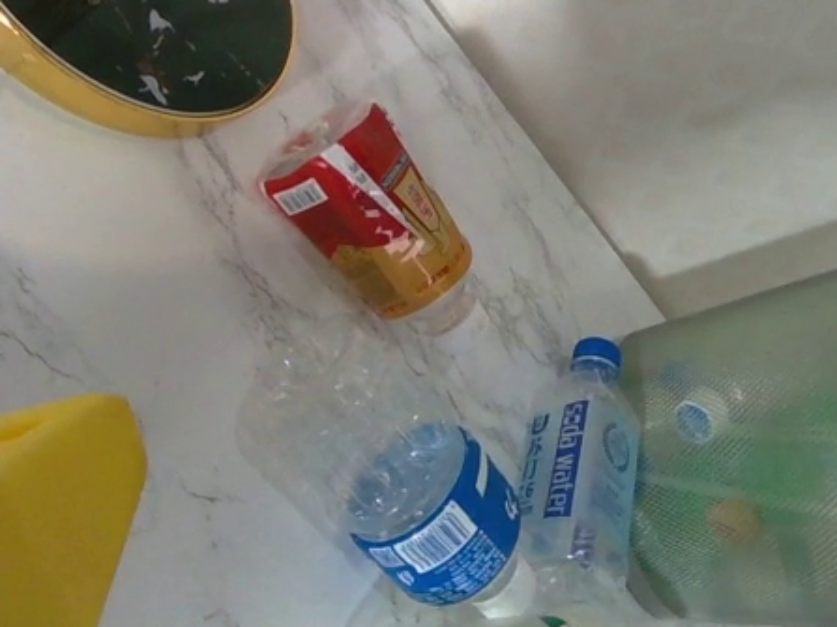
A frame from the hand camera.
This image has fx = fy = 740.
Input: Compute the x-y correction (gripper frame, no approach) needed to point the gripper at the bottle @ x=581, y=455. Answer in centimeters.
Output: Right by 4.0 centimeters and down by 24.7 centimeters.
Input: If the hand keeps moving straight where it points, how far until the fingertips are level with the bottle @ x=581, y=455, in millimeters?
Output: About 220 millimeters.
